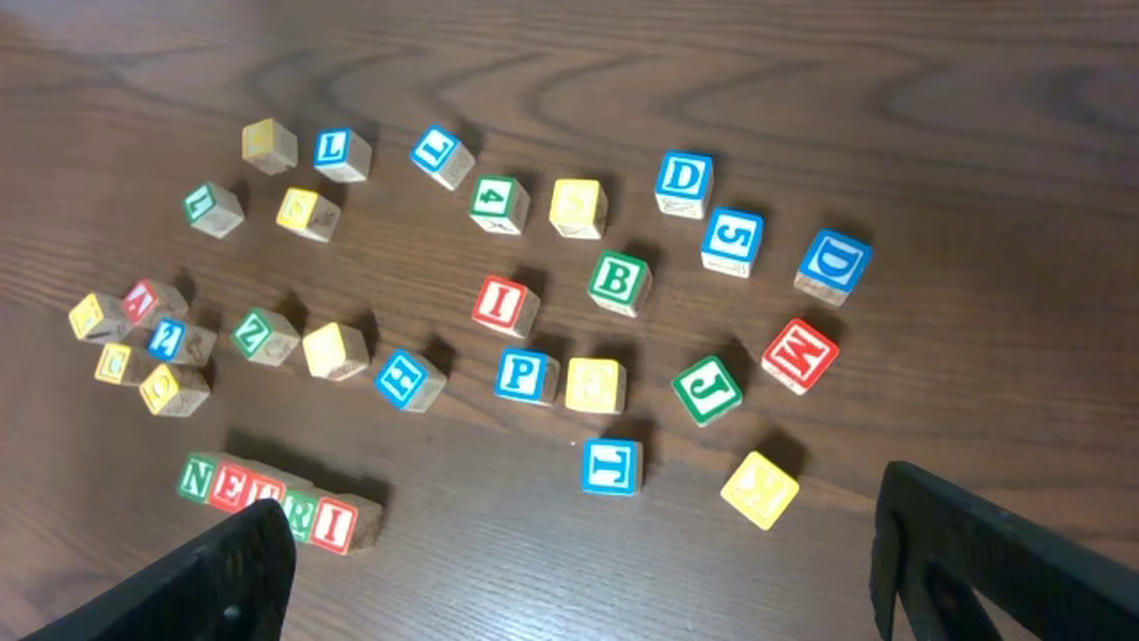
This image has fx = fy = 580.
Operator: To reach the green block seen at 705,389, which vertical direction in the picture must the yellow cube seen at 760,490 travel?
Robot: up
Operator: Considering only the image's vertical axis, to reach the green block seen at 705,389, which way does the yellow block seen at 575,193 need to move?
Robot: down
Operator: which way does the yellow block seen at 575,193 need to move to get to the yellow cube seen at 760,490? left or right?
Robot: right
Operator: If the fingers spread to 7.2 centimetres, is the yellow block seen at 575,193 too wide for them?
Robot: no
Operator: With an aperture of 4 centimetres, is the gripper too narrow for the green block seen at 705,389?
Robot: no
